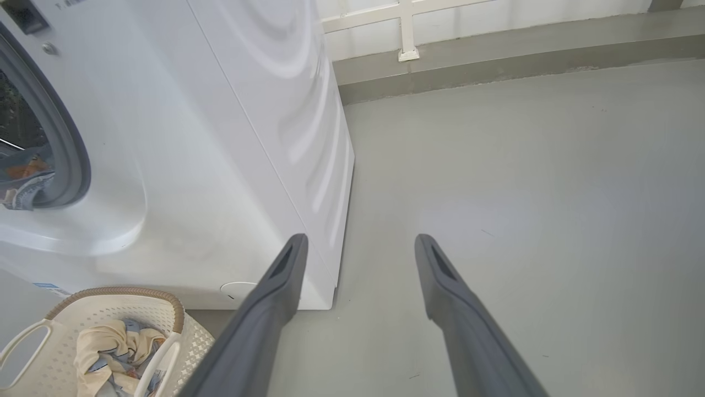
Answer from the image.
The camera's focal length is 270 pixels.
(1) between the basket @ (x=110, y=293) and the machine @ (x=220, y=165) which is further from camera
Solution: basket
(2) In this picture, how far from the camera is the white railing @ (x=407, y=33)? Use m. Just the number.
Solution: 0.849
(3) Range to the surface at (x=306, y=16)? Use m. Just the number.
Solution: 0.427
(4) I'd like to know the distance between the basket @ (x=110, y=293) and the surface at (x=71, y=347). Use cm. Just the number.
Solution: 12.4
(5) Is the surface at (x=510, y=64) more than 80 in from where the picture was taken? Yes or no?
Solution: no
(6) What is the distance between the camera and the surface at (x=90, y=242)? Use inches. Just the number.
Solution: 14.4
